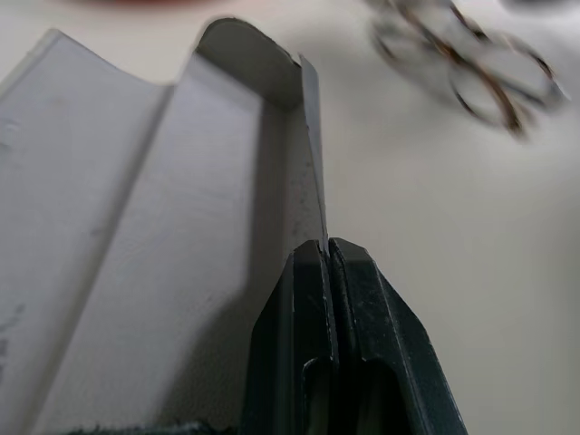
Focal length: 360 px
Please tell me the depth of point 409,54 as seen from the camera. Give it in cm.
Approx. 23.4 cm.
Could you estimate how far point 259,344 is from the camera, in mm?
Approx. 62 mm.
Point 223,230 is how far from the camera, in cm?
Approx. 11.1 cm.
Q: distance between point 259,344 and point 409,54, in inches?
Approx. 9.1 in.
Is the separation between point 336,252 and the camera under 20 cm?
Yep.
